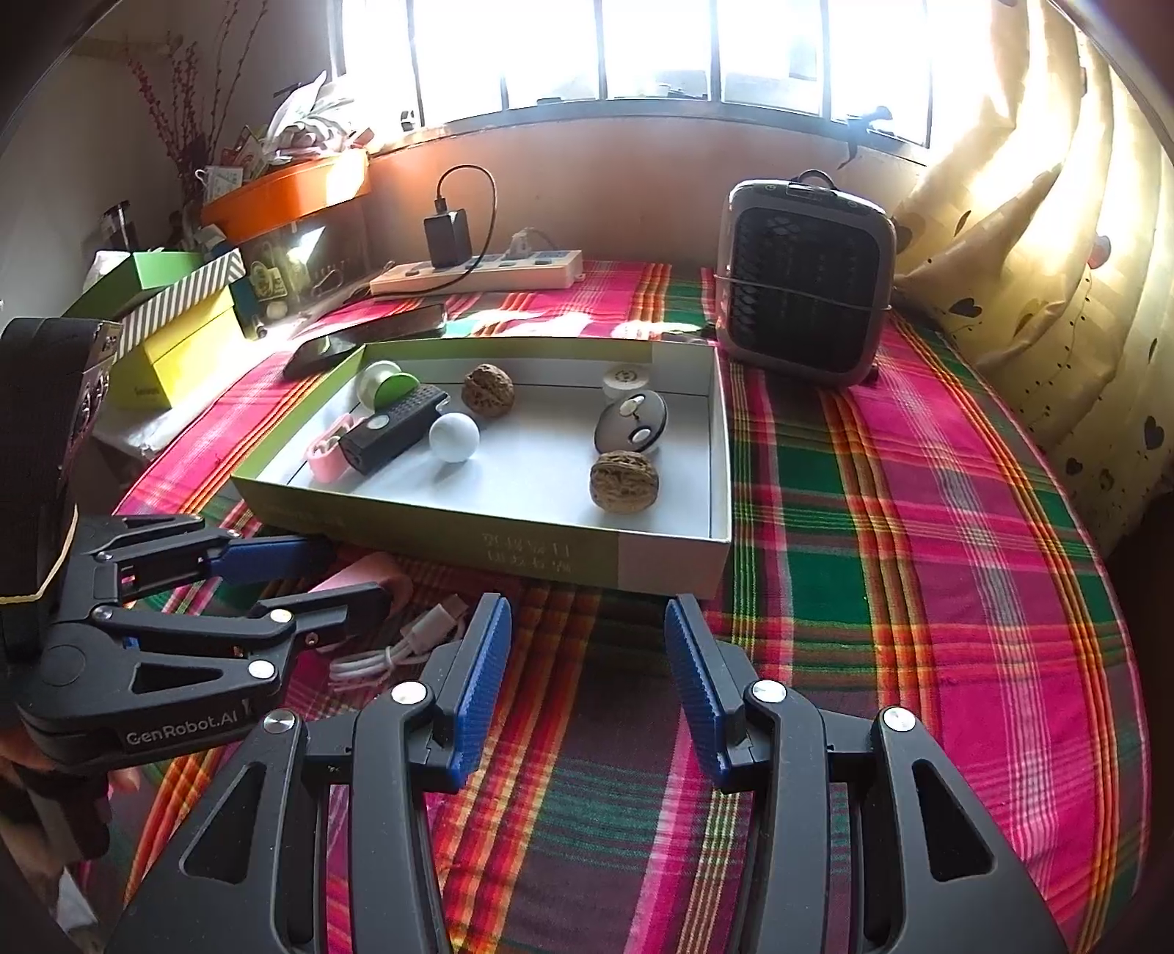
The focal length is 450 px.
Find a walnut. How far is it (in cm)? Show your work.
Pixel: (625, 485)
Edge pixels: (590, 482), (658, 482)
Span in pixels = 658 - 590 = 68 px
Real span ≈ 2.9 cm
Depth = focal length · real span / span in pixels = 450 · 2.9 / 68 = 19.2 cm
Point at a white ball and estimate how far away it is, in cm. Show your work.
Pixel: (454, 439)
Edge pixels: (454, 412), (454, 462)
Span in pixels = 462 - 412 = 50 px
Real span ≈ 2.6 cm
Depth = focal length · real span / span in pixels = 450 · 2.6 / 50 = 23.4 cm
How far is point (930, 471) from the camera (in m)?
0.213
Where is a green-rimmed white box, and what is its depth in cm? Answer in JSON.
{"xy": [483, 525], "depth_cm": 15.9}
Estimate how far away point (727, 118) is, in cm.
37.8
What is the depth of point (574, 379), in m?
0.274
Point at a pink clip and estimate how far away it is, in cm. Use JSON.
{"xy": [328, 465], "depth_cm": 22.4}
